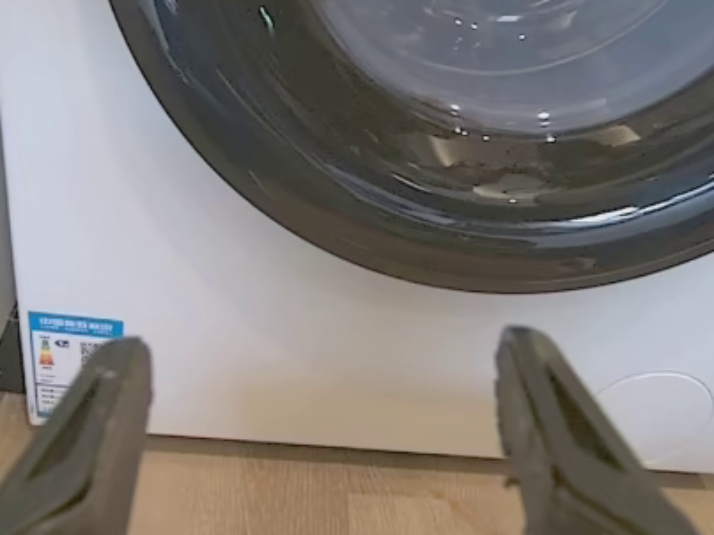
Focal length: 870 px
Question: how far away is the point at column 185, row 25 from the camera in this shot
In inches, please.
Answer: 18.3 in.

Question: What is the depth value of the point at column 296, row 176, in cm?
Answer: 51.9 cm.

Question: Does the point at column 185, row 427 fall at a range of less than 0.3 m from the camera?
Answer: No.

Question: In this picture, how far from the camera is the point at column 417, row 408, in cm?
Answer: 69.4 cm.

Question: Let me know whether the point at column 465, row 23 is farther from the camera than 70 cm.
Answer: No.

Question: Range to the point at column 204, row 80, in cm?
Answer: 48.2 cm.

